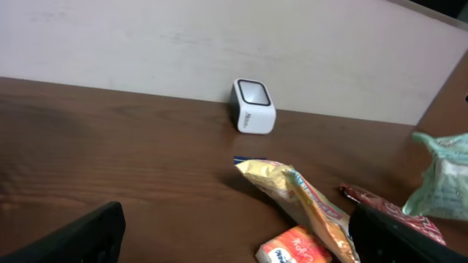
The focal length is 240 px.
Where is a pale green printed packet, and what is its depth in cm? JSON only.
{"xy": [437, 200], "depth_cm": 18.9}
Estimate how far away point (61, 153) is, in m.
0.341
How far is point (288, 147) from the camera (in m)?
0.529
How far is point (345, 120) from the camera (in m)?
0.782
